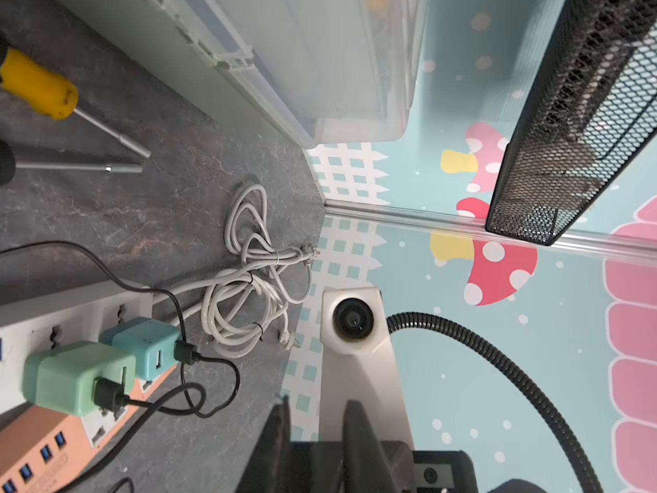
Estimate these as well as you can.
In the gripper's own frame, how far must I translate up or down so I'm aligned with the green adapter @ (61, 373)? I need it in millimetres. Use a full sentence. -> In the gripper's own frame, the vertical correction needed to align with the green adapter @ (61, 373) is 63 mm down.
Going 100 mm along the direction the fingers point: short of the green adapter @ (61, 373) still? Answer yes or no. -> no
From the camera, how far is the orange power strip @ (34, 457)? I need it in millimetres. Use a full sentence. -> The range from the camera to the orange power strip @ (34, 457) is 213 mm.
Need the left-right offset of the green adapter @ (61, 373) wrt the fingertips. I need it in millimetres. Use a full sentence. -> The sideways correction needed to align the end effector with the green adapter @ (61, 373) is 142 mm to the left.
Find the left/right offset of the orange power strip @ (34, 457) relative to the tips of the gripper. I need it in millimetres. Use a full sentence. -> The off-center distance of the orange power strip @ (34, 457) from the gripper centerline is 176 mm to the left.
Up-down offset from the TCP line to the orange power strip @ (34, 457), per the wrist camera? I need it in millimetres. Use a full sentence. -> Relative to where the jaws point in the wrist view, the orange power strip @ (34, 457) is 125 mm down.
